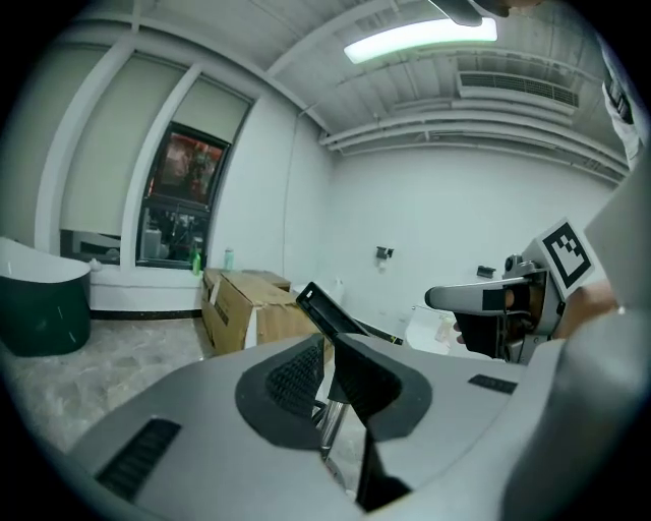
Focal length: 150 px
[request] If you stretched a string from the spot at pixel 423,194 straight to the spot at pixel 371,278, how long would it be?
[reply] I'd say 118 cm.
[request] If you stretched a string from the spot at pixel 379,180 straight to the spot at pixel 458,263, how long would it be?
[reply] I'd say 139 cm.
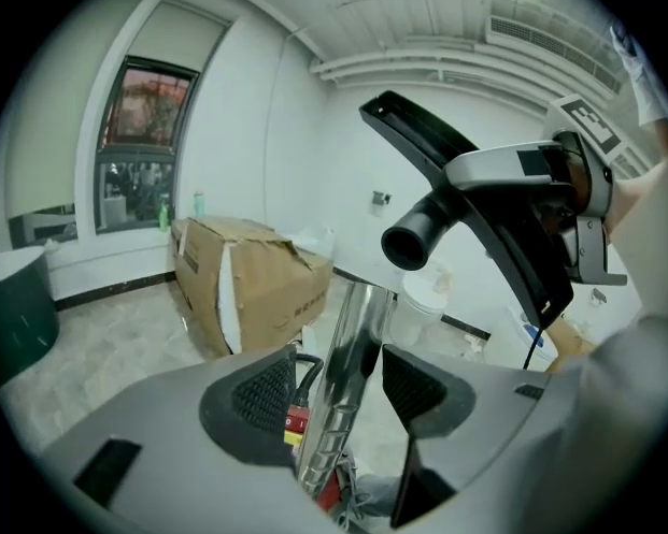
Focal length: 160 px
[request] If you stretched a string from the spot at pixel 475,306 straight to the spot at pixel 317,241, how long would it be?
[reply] I'd say 180 cm.
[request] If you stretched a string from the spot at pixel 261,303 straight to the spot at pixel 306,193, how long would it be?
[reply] I'd say 183 cm.
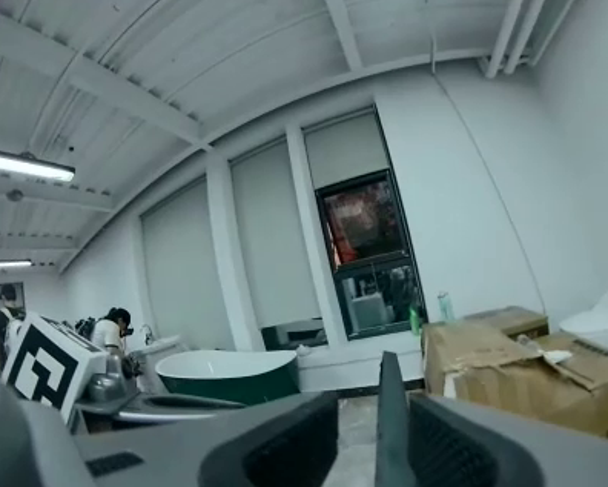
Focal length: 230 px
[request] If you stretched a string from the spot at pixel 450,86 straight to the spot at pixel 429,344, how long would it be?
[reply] I'd say 211 cm.
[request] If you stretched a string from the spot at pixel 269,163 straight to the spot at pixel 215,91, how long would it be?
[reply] I'd say 84 cm.
